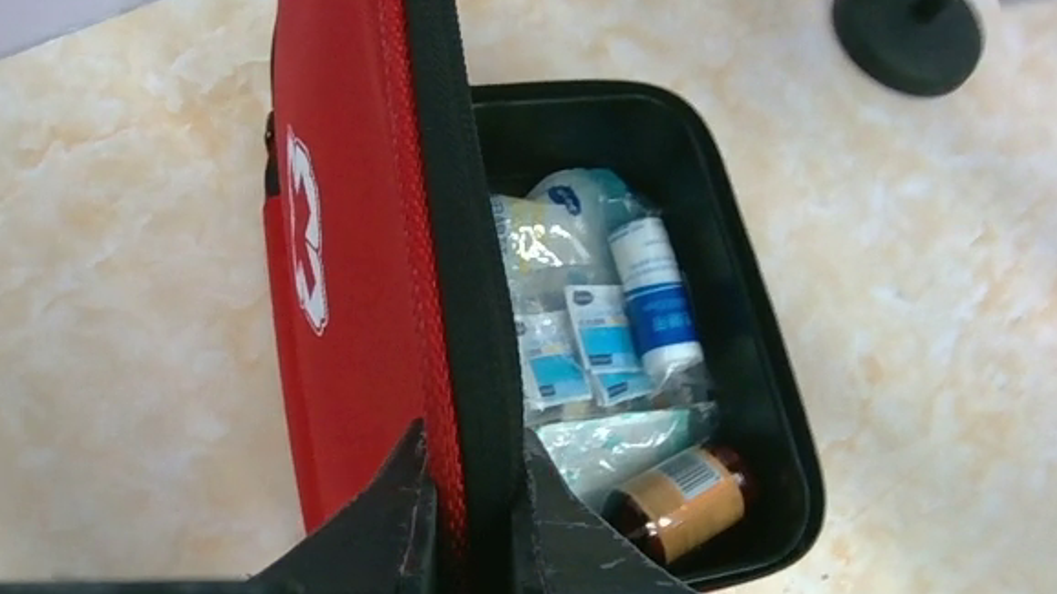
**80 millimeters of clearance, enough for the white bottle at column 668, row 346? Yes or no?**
yes

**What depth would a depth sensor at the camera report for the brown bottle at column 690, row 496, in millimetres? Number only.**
370

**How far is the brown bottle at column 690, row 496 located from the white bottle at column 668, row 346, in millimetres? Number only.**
79

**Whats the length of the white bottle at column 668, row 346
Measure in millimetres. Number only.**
88

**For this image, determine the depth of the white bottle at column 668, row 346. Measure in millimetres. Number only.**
406

